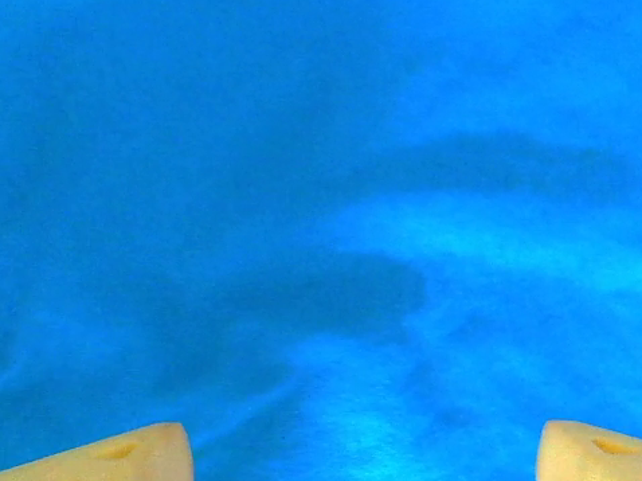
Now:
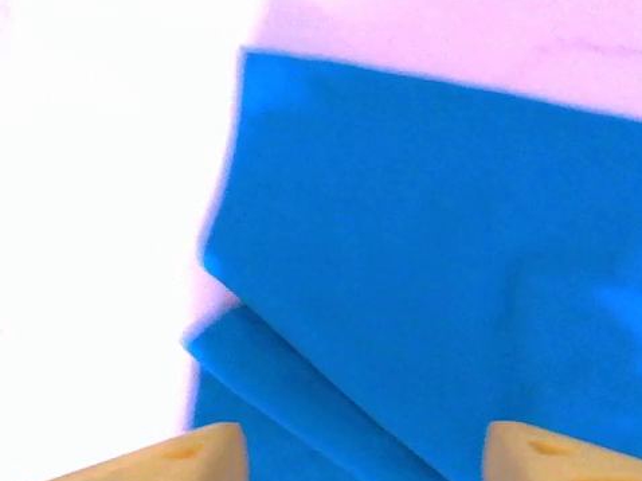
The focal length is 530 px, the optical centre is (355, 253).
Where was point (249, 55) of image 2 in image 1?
out of view
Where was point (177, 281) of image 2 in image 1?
out of view
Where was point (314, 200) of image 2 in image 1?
out of view
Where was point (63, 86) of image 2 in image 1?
out of view
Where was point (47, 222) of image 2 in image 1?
out of view
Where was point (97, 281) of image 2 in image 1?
out of view
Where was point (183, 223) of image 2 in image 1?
out of view
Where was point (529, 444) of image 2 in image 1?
on the gripper
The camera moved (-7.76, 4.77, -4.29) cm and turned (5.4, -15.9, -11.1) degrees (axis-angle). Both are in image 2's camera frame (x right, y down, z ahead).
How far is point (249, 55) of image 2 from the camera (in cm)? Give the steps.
Match in image 1: out of view, so can't triangulate
Estimated depth ~ 20.5 cm
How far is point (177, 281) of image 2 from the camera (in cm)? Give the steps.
Match in image 1: out of view, so can't triangulate
Estimated depth ~ 21.8 cm
